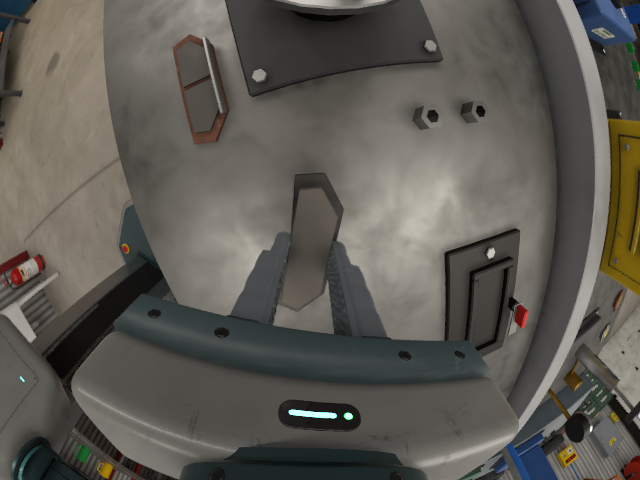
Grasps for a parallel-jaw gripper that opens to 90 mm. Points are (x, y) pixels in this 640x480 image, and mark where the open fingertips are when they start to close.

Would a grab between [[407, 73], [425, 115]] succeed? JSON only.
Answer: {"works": false, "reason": "finger_hits_object"}

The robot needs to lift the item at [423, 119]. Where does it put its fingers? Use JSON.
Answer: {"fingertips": [[417, 97], [432, 139]]}

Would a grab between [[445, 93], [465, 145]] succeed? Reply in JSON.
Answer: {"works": false, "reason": "slips"}

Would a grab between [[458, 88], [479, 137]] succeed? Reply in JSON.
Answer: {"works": true}

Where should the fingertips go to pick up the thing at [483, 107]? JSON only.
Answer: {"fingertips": [[465, 93], [476, 132]]}

